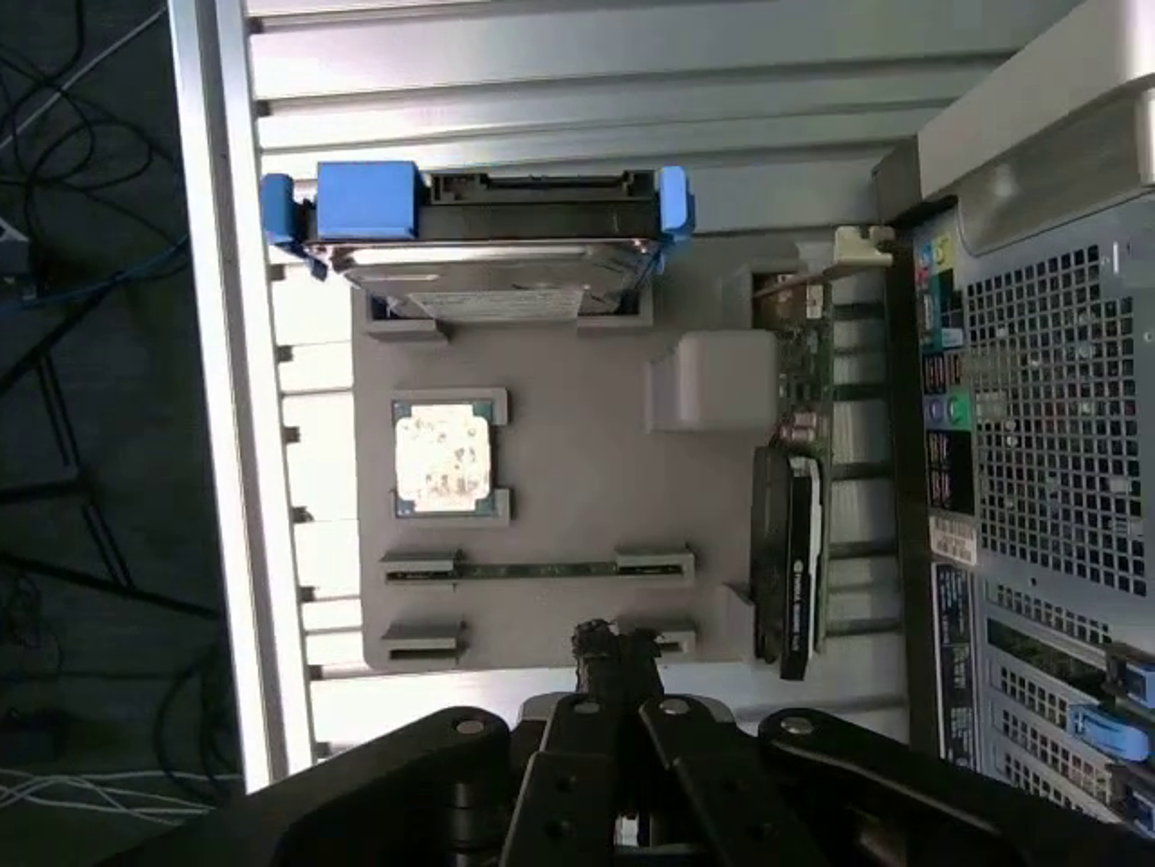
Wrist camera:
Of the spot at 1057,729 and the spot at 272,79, the spot at 1057,729 is higher.
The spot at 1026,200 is 92 mm above the table.
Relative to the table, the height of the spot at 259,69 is 0 mm.
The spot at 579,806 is 267 mm above the table.
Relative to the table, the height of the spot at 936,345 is 23 mm.
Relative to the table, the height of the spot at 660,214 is 154 mm.
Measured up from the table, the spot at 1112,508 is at 119 mm.
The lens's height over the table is 346 mm.
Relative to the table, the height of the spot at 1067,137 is 120 mm.
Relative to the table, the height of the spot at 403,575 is 22 mm.
